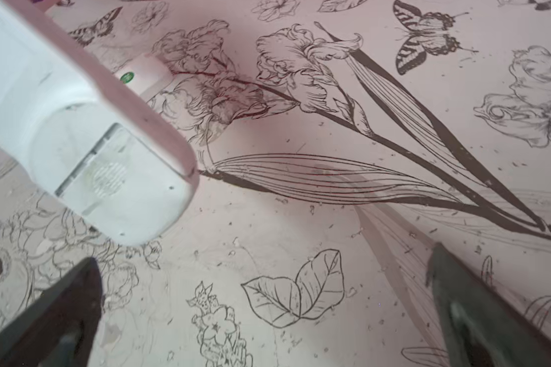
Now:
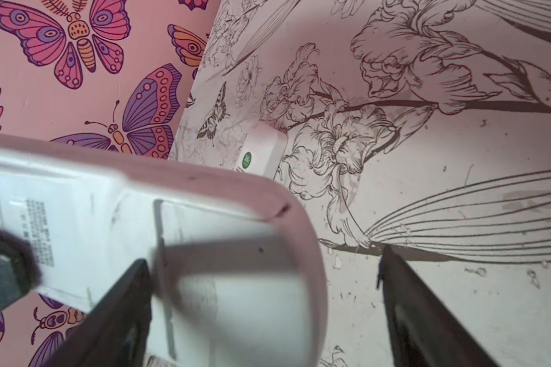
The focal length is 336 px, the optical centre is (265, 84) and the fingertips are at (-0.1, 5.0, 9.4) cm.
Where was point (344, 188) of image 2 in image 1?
[209, 130]
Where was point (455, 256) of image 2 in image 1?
[273, 190]
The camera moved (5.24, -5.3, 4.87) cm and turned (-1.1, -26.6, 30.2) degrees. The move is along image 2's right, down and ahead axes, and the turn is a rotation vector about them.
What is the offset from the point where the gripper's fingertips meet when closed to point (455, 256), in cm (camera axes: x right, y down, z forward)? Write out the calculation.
Same point in image 1: (273, 190)
Lens distortion: small
With the camera's turn undone = (273, 190) rotated by (1.1, 26.6, -30.2) degrees = (499, 134)
Shift in y = 134 − 256 = -122 px
Pixels from centre = 134 − 84 = 50 px
Depth = (focal length × move down − pixels from centre × move ahead) ÷ shift = (336 × (-5.3) − 50 × 4.87) ÷ (-122) = (-1780.8 − 243.5) ÷ (-122) = -2024.3 ÷ (-122) = 16.6 cm
Right of the camera ≈ 9.4 cm
Down from the camera ≈ 8.0 cm
From the fingertips = (right, down, depth) − fingertips = (9.4, 8.0, 16.6) − (-0.1, 5.0, 9.4) = (9.5, 3.0, 7.2) cm
Between the fingers? no
